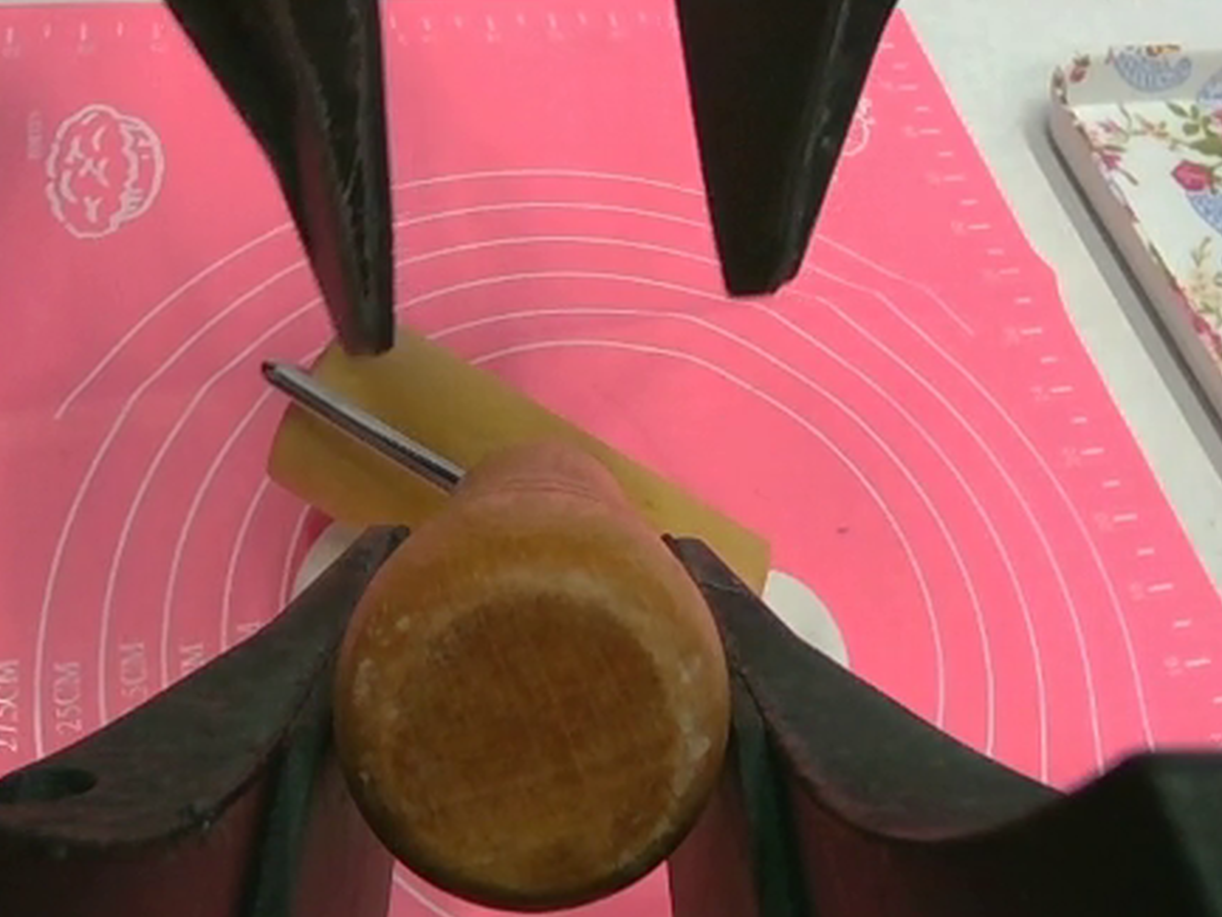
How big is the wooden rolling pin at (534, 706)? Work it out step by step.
Actual size ≈ 2.7 cm
Edges: (410, 541), (654, 866)
Apparent size = √((654 − 410)² + (866 − 541)²) = 406 px
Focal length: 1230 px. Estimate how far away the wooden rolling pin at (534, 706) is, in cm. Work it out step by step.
Depth = focal length × actual size ÷ apparent size = 1230 × 2.7 ÷ 406 = 8.2 cm
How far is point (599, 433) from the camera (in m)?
0.295
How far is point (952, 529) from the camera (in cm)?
29.5
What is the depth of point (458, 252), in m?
0.319
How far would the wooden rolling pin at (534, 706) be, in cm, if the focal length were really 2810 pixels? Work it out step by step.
Depth = focal length × actual size ÷ apparent size = 2810 × 2.7 ÷ 406 = 18.7 cm
